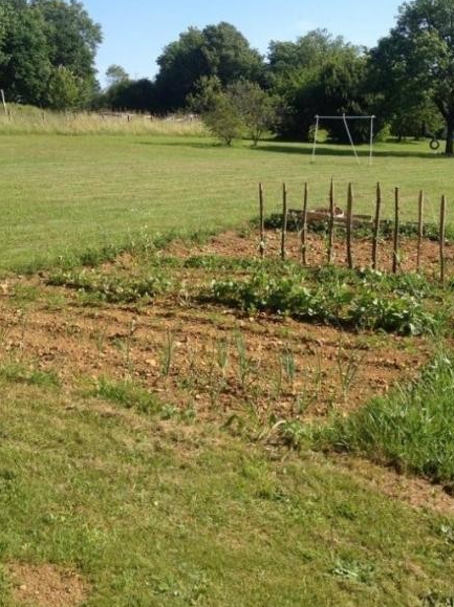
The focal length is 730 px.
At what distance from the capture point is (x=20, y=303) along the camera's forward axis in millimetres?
6946

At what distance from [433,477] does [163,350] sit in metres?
2.45

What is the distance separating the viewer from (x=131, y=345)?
5.83m

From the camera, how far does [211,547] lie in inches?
127

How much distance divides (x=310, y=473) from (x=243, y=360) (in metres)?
1.34

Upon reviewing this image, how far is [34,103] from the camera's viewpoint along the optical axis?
7690cm

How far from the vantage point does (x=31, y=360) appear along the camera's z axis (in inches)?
214

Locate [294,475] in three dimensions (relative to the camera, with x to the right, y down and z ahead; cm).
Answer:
(36, 91, 389)

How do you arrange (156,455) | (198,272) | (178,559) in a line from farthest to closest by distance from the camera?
1. (198,272)
2. (156,455)
3. (178,559)

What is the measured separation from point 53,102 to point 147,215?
57.1 meters

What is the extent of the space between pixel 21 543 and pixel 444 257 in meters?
6.45

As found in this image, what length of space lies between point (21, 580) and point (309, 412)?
2.17 m

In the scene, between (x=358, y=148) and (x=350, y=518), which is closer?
(x=350, y=518)

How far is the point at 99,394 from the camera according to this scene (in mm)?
4858

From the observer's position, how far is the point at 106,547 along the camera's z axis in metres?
3.22

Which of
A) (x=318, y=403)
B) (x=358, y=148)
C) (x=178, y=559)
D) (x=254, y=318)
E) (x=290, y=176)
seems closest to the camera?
(x=178, y=559)

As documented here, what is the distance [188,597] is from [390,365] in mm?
3006

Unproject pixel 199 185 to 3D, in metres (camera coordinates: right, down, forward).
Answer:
(-0.69, -3.01, 18.52)

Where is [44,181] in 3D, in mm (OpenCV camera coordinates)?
(-4445, -2971, 17980)

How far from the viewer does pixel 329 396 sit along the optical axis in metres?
4.90

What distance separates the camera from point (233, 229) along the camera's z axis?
11.3 meters

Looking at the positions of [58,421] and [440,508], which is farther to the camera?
[58,421]
